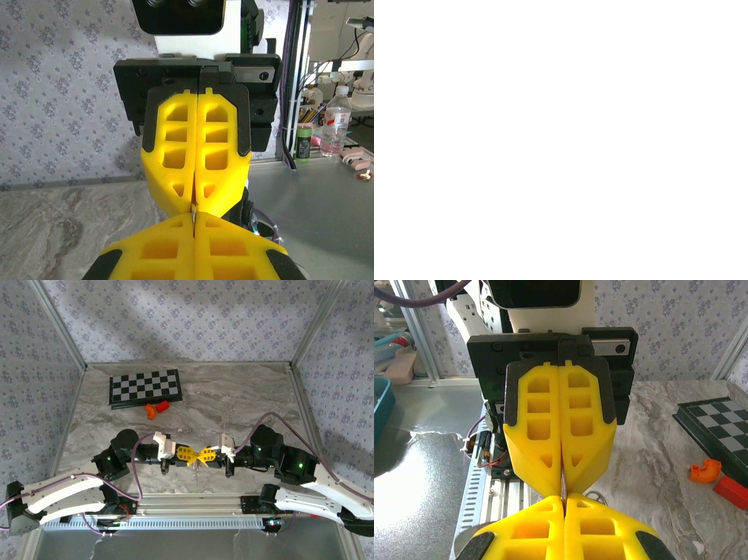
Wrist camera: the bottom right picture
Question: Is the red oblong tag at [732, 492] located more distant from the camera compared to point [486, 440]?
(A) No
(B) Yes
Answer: A

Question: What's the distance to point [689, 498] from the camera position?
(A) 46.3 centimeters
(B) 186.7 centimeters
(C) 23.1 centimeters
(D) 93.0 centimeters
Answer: A

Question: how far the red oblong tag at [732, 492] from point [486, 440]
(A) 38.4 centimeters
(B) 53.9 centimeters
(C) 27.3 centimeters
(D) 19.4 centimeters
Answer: B

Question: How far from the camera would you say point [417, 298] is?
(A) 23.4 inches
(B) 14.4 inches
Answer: A

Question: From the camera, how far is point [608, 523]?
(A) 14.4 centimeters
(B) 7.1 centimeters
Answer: B

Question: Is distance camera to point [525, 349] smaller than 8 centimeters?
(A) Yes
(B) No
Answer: B

